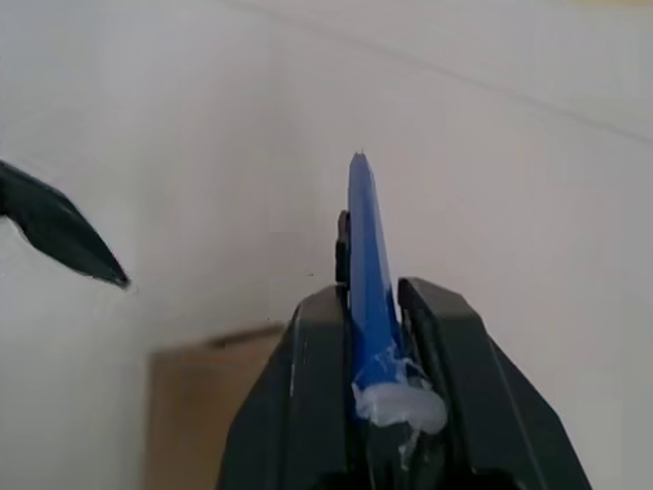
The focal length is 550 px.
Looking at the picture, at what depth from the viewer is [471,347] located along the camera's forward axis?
0.228 ft

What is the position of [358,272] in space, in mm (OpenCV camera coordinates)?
(5, 4, 88)

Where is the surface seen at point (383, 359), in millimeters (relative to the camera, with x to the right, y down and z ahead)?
(7, 14, 68)

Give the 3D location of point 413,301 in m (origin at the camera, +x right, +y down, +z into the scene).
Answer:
(0.013, 0.008, 0.081)

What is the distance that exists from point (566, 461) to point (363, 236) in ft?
0.170

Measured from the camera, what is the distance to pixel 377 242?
0.097 metres

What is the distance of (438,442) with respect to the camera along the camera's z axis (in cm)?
6.0

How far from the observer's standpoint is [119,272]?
220 millimetres

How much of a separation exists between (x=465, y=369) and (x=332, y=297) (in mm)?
27

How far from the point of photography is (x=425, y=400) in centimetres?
6.2

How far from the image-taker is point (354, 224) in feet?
0.345

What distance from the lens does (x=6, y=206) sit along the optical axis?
0.198 metres

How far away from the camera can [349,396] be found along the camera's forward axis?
0.217 ft

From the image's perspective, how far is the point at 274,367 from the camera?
0.070 metres
